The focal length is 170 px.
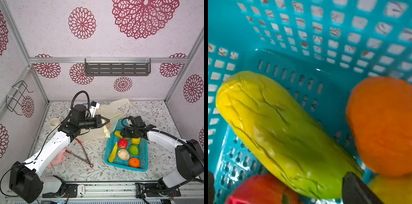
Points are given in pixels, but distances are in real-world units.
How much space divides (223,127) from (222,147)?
2.2 centimetres

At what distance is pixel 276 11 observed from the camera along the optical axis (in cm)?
9.6

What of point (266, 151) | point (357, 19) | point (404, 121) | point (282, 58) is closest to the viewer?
point (357, 19)

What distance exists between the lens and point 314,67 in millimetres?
158

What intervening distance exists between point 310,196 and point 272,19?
0.391ft

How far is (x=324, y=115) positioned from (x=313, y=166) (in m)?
0.048

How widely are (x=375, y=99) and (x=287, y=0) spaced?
71 mm

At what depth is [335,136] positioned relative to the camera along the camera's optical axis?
0.537 ft

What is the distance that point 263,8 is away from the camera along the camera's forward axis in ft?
0.320

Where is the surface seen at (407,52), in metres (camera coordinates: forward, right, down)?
(0.094, 0.047, -0.024)

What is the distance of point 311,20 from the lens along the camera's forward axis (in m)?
0.094

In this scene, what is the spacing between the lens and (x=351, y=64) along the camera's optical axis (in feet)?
0.437

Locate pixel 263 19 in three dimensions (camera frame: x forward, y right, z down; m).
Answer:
(0.111, -0.032, -0.053)

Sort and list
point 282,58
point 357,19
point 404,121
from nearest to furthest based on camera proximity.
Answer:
point 357,19, point 404,121, point 282,58

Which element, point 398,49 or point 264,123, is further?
point 264,123

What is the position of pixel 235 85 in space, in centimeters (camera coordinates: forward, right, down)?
(12.1, -5.5, -1.1)

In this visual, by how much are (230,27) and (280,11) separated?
5.7 centimetres

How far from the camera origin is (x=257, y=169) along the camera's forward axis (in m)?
0.174

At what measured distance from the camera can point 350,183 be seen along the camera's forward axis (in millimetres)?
95

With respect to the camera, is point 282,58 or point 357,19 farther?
point 282,58

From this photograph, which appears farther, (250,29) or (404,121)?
(250,29)

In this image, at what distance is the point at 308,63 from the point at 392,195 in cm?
10.5

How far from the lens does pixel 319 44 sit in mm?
118
